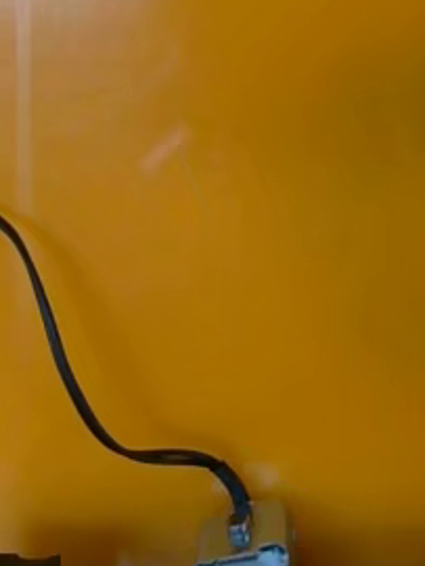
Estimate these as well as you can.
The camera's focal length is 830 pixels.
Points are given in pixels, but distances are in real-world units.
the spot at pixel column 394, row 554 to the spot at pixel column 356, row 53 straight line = 2.5 inches
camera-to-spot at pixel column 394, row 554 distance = 4.3 inches
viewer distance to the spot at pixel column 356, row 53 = 3.6 inches
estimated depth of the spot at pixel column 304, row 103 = 3.7 inches
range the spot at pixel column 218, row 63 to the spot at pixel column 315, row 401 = 1.7 inches
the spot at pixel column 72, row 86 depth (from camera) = 3.7 inches
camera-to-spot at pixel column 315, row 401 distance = 4.1 inches
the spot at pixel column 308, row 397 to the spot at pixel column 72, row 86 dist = 1.9 inches
